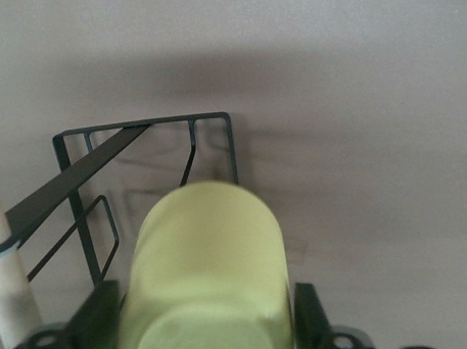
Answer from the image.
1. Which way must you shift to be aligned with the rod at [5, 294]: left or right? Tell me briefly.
In the photo, the rod at [5, 294] is found to the left of the gripper.
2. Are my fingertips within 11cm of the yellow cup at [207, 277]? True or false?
True.
